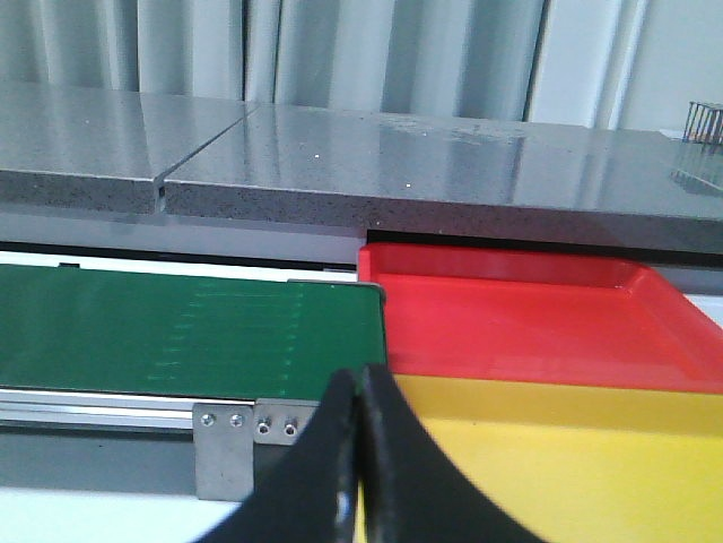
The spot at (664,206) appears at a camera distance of 24.5 inches.
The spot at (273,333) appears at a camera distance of 14.6 inches.
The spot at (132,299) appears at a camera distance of 15.8 inches.
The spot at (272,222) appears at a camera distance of 24.1 inches.
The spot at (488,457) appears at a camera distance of 14.6 inches.
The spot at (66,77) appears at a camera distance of 47.1 inches.
